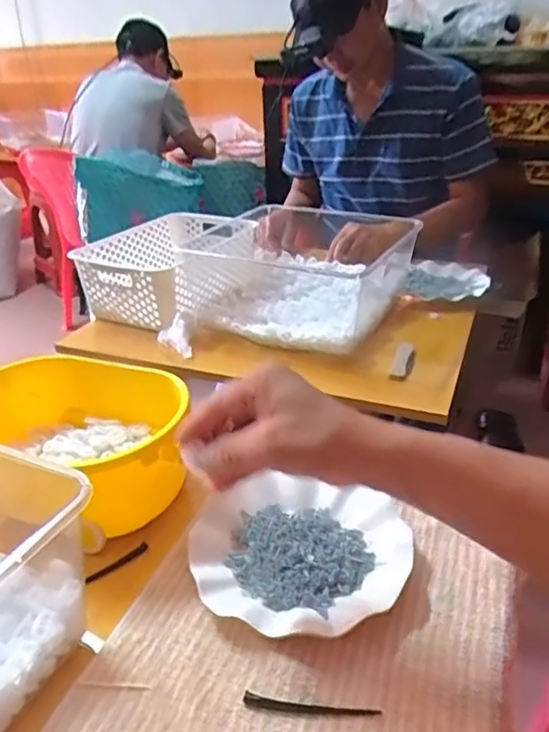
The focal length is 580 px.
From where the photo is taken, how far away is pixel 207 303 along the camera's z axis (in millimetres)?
962

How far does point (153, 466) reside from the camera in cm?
49.6

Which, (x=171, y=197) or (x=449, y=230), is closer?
(x=449, y=230)

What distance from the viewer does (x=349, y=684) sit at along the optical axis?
15.47 inches

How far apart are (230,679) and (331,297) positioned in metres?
0.66

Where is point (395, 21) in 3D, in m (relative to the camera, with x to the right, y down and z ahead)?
(0.334, -0.953, 1.602)

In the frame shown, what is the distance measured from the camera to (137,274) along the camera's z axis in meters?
0.87

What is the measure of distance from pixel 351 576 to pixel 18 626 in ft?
0.82

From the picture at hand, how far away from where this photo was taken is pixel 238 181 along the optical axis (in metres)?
1.76

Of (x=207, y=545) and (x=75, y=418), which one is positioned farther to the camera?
(x=75, y=418)

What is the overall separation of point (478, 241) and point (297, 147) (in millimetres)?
517

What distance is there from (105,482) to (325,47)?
972mm

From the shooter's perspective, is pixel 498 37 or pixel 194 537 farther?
pixel 498 37

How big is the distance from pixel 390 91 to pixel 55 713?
1.25 metres

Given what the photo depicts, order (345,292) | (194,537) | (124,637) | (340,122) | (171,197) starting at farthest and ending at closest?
(171,197) > (340,122) > (345,292) > (194,537) > (124,637)

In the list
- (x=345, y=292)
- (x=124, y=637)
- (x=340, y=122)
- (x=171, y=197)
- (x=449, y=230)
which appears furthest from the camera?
(x=171, y=197)

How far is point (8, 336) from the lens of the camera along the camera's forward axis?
2.25m

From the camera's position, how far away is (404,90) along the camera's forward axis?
4.080ft

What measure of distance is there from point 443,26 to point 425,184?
0.56m

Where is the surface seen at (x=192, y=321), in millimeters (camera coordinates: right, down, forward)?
(-127, -68, 892)

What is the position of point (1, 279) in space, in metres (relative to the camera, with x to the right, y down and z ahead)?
(-1.208, -0.385, 2.562)

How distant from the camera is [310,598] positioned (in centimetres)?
45.2

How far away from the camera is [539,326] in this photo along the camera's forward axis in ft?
5.38
